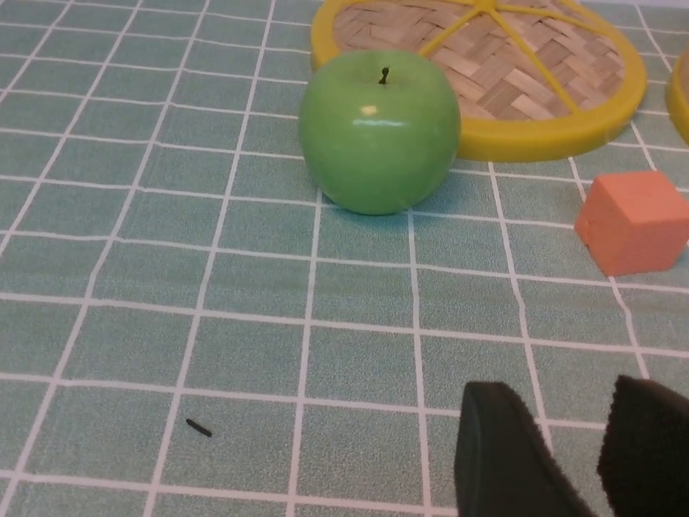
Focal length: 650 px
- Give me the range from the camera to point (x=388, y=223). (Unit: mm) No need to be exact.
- 338 mm
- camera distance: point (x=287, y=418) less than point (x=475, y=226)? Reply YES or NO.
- YES
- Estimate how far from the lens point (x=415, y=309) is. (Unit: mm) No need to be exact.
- 299 mm
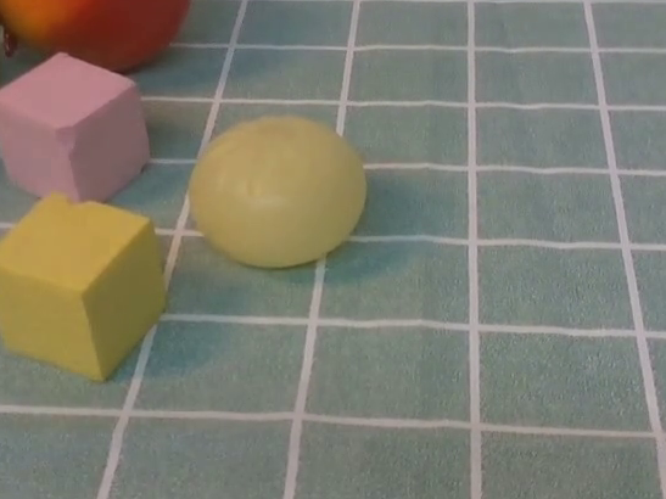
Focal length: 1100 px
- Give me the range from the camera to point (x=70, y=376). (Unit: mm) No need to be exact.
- 314 mm
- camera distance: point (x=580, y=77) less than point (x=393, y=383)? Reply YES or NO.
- NO
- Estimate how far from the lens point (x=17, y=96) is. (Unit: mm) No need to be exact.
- 361 mm
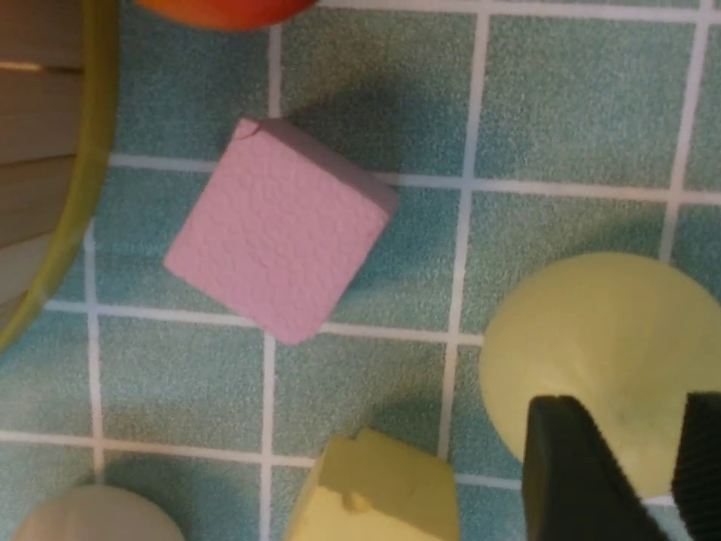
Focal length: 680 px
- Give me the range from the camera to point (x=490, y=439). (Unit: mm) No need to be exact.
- 181 mm
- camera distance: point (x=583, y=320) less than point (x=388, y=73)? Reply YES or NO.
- YES
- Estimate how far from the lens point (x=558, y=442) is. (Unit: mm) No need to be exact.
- 92 mm
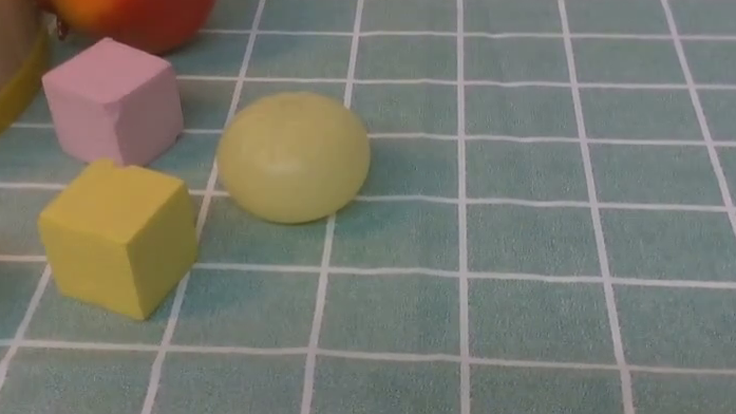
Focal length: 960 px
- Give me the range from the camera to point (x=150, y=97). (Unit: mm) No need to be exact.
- 363 mm
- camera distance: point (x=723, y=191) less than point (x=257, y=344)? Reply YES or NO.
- NO
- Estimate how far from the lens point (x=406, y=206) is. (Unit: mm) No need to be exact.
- 355 mm
